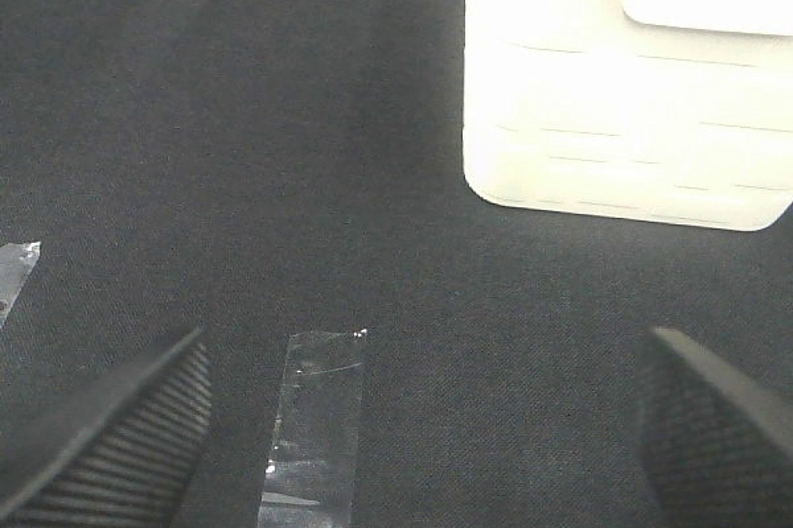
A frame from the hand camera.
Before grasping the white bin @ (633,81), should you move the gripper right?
Yes

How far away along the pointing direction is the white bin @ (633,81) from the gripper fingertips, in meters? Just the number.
0.226

